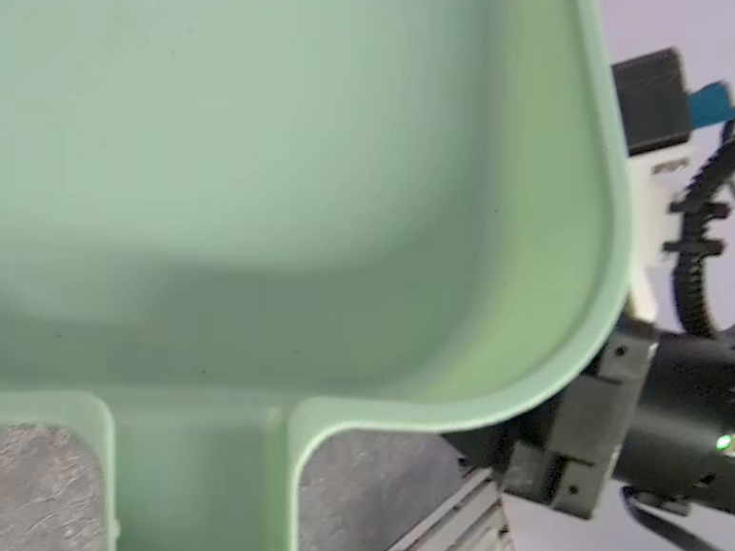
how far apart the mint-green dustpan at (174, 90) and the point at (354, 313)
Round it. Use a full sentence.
The actual distance between the mint-green dustpan at (174, 90) and the point at (354, 313) is close to 5 centimeters.
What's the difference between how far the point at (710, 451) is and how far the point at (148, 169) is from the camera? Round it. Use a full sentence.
Compared with the point at (148, 169), the point at (710, 451) is farther from the lens by 14 centimeters.
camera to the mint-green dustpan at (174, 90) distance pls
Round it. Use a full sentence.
Measured from the camera, the mint-green dustpan at (174, 90) is 13 centimeters away.
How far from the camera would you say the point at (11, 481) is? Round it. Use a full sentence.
The distance between the camera and the point at (11, 481) comes out to 31 centimeters.
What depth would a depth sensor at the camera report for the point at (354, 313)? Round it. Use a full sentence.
The camera sees the point at (354, 313) at a depth of 13 centimeters.
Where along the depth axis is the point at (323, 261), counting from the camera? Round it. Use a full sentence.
The point at (323, 261) sits 13 centimeters from the camera.
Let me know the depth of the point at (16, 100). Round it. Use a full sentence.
The distance between the lens and the point at (16, 100) is 11 centimeters.
